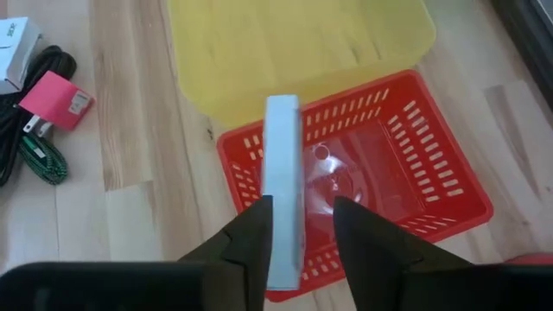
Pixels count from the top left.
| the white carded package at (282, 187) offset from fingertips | 0.009 m to the left, 0.006 m up, 0.004 m forward |
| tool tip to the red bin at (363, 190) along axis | 0.112 m |
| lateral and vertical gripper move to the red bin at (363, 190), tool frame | 0.060 m to the right, 0.051 m down |
